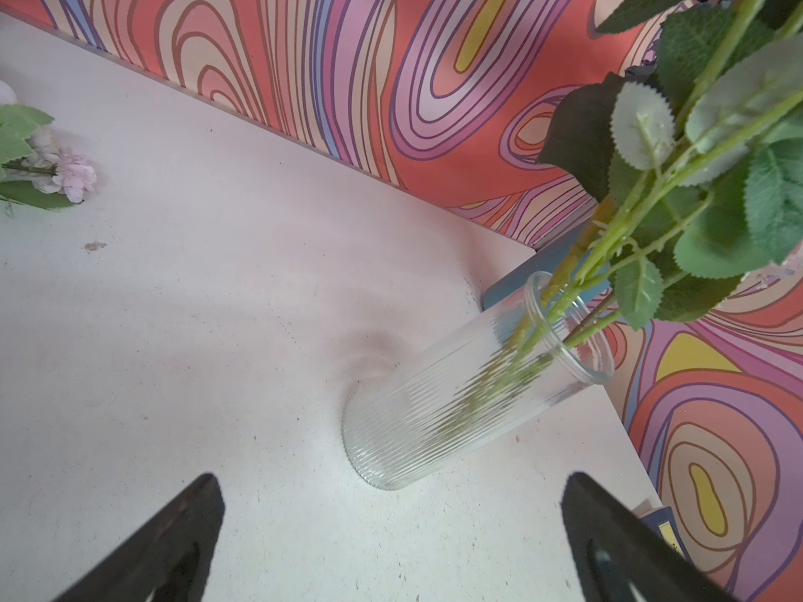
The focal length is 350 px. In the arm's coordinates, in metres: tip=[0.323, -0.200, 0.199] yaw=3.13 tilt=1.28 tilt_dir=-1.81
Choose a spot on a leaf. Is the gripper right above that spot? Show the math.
Leaf: pixel (792, 170)
Where the gripper would land: (202, 576)
Error right in the picture ≈ 0.094 m
Error up in the picture ≈ 0.088 m
Picture right, in the arm's axes = (cos(yaw), sin(yaw)) = (cos(3.13), sin(3.13)) = (-1.000, 0.012)
Picture up, in the arm's axes = (-sin(yaw), cos(yaw)) = (-0.012, -1.000)
Move = error right × picture right + error up × picture up = 0.094 × (-1.000, 0.012) + 0.088 × (-0.012, -1.000) = (-0.095, -0.087) m
Goal = tip + move = (0.323, -0.200) + (-0.095, -0.087) = (0.228, -0.287) m
Distance to move = √((-0.095)² + (-0.087)²) = 0.129 m
Lined up (within 0.02 m)? 0.129 ≥ 0.02, so no
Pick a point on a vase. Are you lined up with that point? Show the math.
Vase: pixel (502, 369)
Where the gripper would land: (202, 576)
Error right in the picture ≈ 0.098 m
Error up in the picture ≈ 0.082 m
Picture right, in the arm's axes = (cos(yaw), sin(yaw)) = (cos(3.13), sin(3.13)) = (-1.000, 0.012)
Picture up, in the arm's axes = (-sin(yaw), cos(yaw)) = (-0.012, -1.000)
Move = error right × picture right + error up × picture up = 0.098 × (-1.000, 0.012) + 0.082 × (-0.012, -1.000) = (-0.099, -0.081) m
Goal = tip + move = (0.323, -0.200) + (-0.099, -0.081) = (0.224, -0.281) m
Distance to move = √((-0.099)² + (-0.081)²) = 0.128 m
Lined up (within 0.02 m)? 0.128 ≥ 0.02, so no
